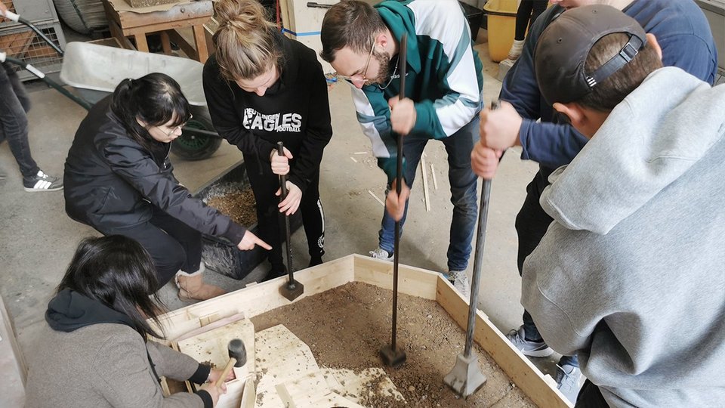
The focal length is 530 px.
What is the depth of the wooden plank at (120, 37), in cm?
446.9
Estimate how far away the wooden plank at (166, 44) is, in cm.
455.9
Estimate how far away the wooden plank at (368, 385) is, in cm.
198.4
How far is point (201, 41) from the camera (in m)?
3.96
